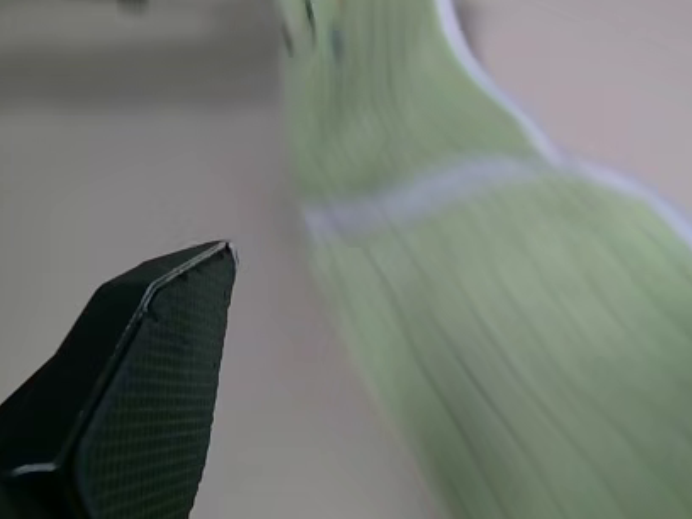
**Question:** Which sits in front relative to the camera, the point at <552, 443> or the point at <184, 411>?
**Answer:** the point at <184, 411>

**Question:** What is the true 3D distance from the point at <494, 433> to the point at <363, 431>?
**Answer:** 0.038m

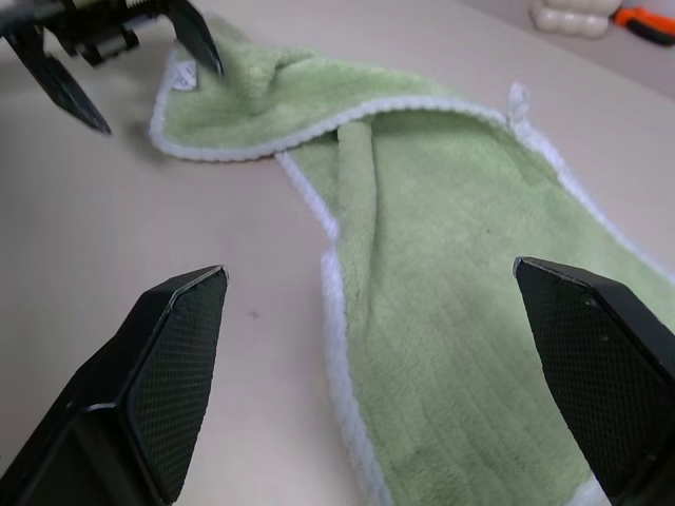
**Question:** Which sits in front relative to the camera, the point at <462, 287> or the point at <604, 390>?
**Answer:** the point at <604, 390>

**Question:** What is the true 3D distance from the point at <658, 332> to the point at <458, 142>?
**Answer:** 0.274m

